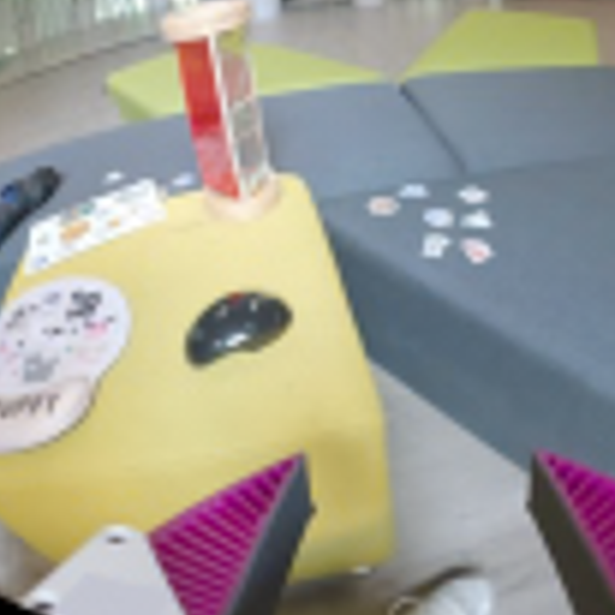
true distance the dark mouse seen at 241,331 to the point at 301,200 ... 25.1 cm.
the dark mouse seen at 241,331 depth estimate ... 46.4 cm.
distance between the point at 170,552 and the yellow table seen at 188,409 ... 33.1 cm.
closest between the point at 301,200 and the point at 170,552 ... The point at 170,552.
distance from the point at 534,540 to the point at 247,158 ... 67.4 cm.
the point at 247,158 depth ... 60.3 cm.
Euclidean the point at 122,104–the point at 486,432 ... 132.8 cm.
